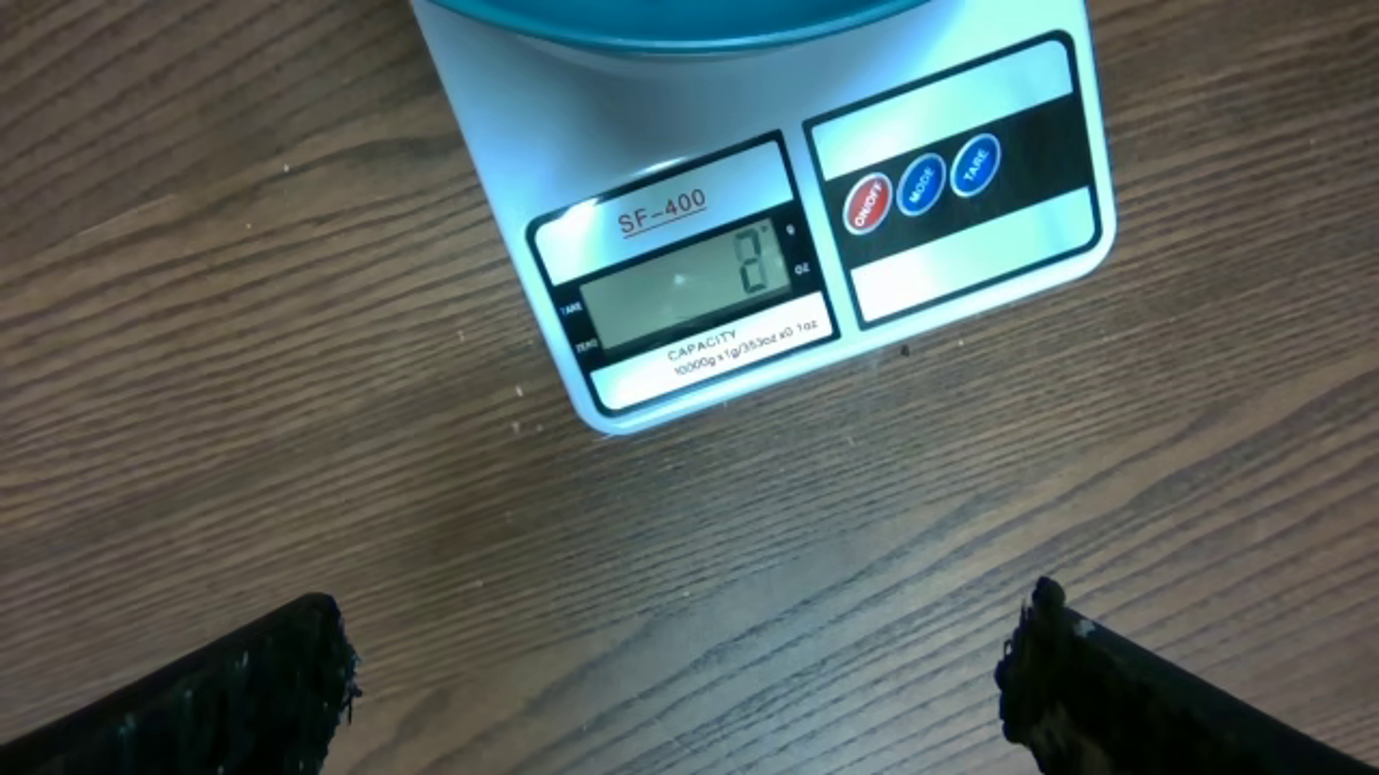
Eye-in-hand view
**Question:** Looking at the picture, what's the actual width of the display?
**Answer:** About 1.8cm, judging by the image.

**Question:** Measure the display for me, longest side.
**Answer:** Roughly 5.2cm at its longest.

